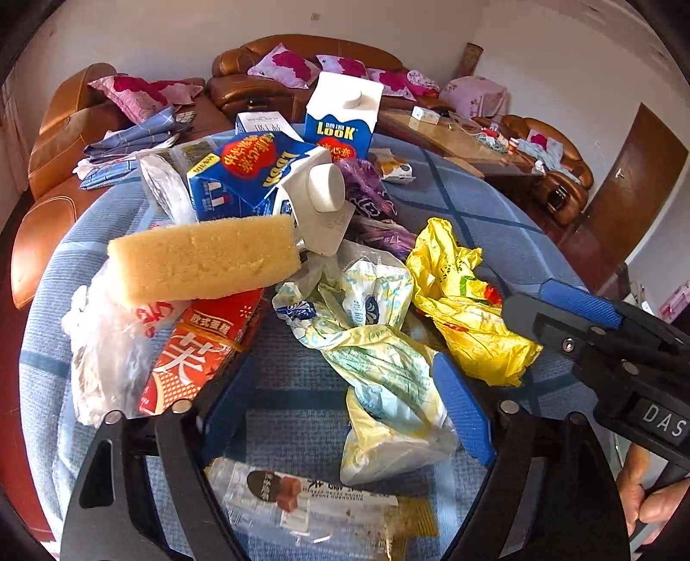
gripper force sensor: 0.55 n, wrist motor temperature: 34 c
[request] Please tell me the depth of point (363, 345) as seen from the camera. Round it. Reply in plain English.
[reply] It's 12cm away.
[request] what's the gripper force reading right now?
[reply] 0.55 n
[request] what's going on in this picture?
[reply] a gripper is reaching over a table with a blue cloth that's cluttered with crumpled wrappers, cartons and a tan spongy block, with brown leather sofas in the room behind.
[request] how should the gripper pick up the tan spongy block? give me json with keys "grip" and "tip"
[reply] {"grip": "gentle pinch across its narrow sides", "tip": "it looks soft, so close slowly and stop once it's held"}
